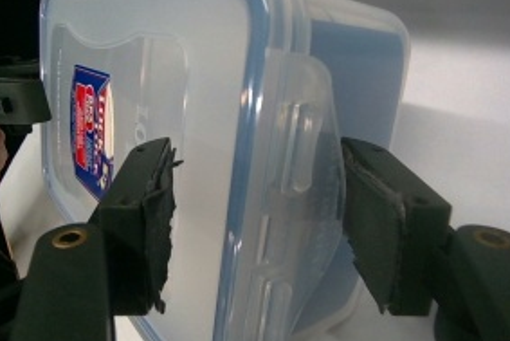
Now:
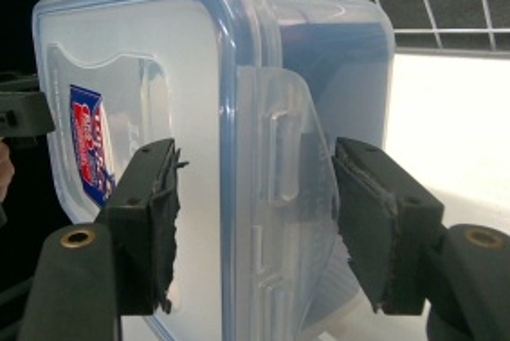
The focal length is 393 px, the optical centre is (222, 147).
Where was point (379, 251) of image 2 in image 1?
on the gripper
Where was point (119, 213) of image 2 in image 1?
on the gripper
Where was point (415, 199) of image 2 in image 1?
on the gripper
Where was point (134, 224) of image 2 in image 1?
on the gripper
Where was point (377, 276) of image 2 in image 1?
on the gripper
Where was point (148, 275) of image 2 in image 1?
on the gripper
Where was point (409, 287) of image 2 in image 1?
on the gripper
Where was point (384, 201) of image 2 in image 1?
on the gripper
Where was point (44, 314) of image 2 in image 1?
on the gripper
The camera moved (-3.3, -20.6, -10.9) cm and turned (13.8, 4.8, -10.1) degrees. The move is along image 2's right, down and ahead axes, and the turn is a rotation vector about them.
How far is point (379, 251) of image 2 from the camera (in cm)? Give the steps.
Same point in image 1: it moves with the camera, so can't triangulate
Estimated depth ≈ 7.8 cm
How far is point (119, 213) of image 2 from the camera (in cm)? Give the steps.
Same point in image 1: it moves with the camera, so can't triangulate
Estimated depth ≈ 7.2 cm
